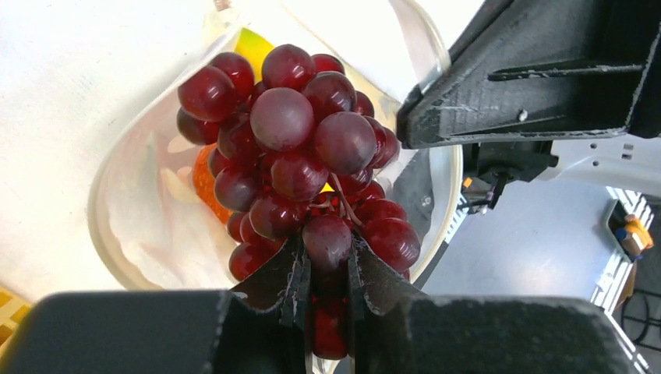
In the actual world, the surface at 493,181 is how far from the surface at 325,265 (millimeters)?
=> 357 millimeters
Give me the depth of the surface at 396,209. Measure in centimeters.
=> 13.5 centimeters
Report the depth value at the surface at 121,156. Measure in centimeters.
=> 29.2 centimeters
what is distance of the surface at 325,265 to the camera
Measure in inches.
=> 4.3 inches
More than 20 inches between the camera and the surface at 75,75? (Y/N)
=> N
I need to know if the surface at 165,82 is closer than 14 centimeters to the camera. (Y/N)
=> N
